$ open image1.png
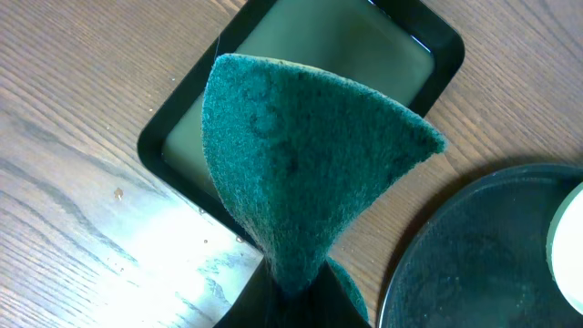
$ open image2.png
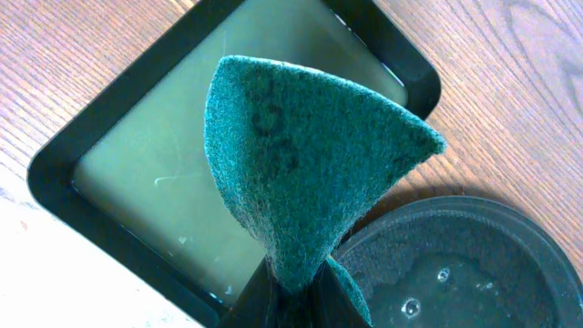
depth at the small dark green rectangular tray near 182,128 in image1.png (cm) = 27.9
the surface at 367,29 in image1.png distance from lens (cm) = 30.3
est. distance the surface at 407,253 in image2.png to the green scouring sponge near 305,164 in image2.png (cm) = 25.2
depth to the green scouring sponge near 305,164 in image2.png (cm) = 6.9
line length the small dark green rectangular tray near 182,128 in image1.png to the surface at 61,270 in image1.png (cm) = 17.3
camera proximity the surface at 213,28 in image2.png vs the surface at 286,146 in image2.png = surface at 286,146 in image2.png
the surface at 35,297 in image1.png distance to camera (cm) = 26.9
